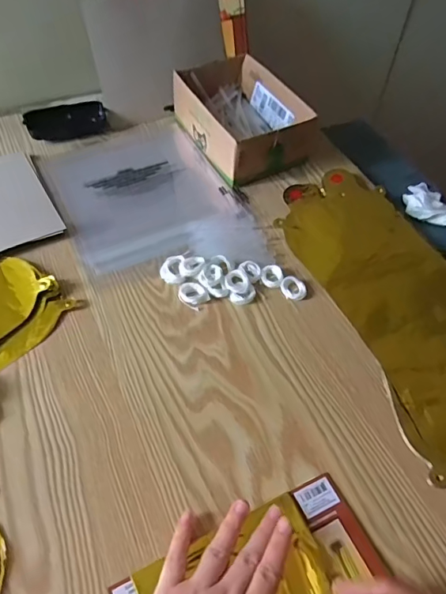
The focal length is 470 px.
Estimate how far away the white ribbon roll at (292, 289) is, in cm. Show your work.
Endpoints: (279, 288), (306, 288)
Actual size ≈ 2.9 cm
Size in pixels = 306 − 279 = 27 px
Depth = focal length × actual size ÷ size in pixels = 470 × 2.9 ÷ 27 = 50.5 cm
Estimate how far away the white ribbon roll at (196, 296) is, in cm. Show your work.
Endpoints: (179, 286), (199, 309)
Actual size ≈ 3.3 cm
Size in pixels = √((199 − 179)² + (309 − 286)²) = 30 px
Depth = focal length × actual size ÷ size in pixels = 470 × 3.3 ÷ 30 = 51.7 cm
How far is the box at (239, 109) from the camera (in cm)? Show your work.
Endpoints: (205, 64), (286, 169)
Actual size ≈ 18.7 cm
Size in pixels = √((286 − 205)² + (169 − 64)²) = 133 px
Depth = focal length × actual size ÷ size in pixels = 470 × 18.7 ÷ 133 = 66.1 cm
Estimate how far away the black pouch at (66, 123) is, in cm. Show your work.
Endpoints: (26, 128), (107, 116)
Actual size ≈ 11.6 cm
Size in pixels = √((107 − 26)² + (128 − 116)²) = 82 px
Depth = focal length × actual size ÷ size in pixels = 470 × 11.6 ÷ 82 = 66.5 cm
